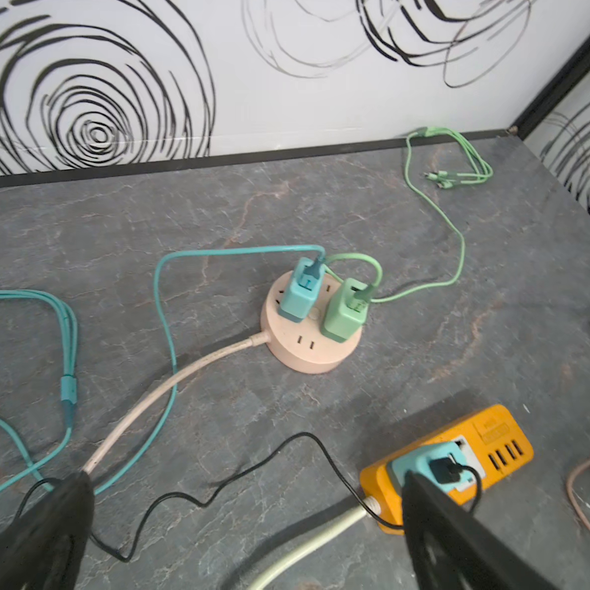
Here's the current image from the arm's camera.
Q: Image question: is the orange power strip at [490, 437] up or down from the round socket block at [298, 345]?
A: down
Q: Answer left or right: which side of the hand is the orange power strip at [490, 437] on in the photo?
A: right
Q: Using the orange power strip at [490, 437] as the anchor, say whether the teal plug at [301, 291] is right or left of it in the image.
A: left
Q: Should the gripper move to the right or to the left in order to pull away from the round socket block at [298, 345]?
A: left
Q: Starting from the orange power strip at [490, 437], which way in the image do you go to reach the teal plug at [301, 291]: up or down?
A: up
